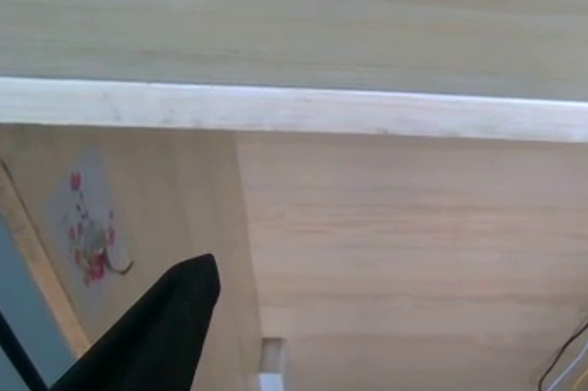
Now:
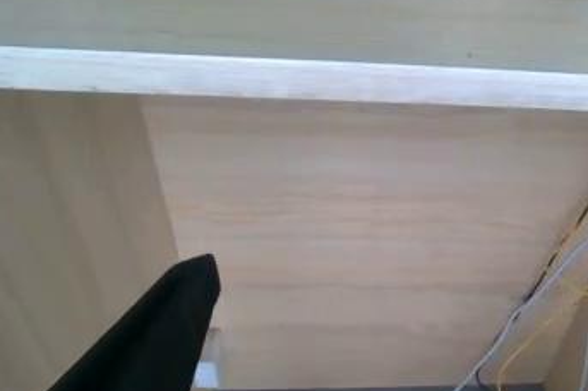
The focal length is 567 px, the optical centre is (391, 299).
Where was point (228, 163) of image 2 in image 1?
[316, 174]
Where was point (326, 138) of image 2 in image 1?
[418, 148]
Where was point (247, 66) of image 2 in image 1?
[537, 104]
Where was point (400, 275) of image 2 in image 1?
[474, 286]
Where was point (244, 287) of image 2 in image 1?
[314, 296]
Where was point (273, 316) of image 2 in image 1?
[341, 327]
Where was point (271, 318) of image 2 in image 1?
[339, 328]
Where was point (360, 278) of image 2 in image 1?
[434, 289]
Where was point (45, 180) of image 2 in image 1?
[178, 201]
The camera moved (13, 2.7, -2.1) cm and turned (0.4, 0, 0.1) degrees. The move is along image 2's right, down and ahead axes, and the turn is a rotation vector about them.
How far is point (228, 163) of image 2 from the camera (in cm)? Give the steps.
In image 1: (316, 174)
Lens distortion: small
With the camera's turn undone = (316, 174) rotated by (-0.4, 0, -0.1) degrees = (316, 178)
Parallax in x = 316 - 228 = 88 px
Pixels from centre = 316 - 391 = -75 px
Depth = (focal length · move right - pixels from centre · move ahead) / parallax = (567 · 13 - (-75) · (-2.1)) / 88 = (7371 - 157.5) / 88 = 7213.5 / 88 = 82.0 cm
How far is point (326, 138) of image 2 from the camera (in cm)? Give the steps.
In image 1: (418, 148)
Lens distortion: small
With the camera's turn undone = (418, 148) rotated by (-0.4, 0, -0.1) degrees = (418, 152)
Parallax in x = 418 - 326 = 92 px
Pixels from centre = 418 - 391 = 27 px
Depth = (focal length · move right - pixels from centre · move ahead) / parallax = (567 · 13 - 27 · (-2.1)) / 92 = (7371 - (-56.7)) / 92 = 7427.7 / 92 = 80.7 cm
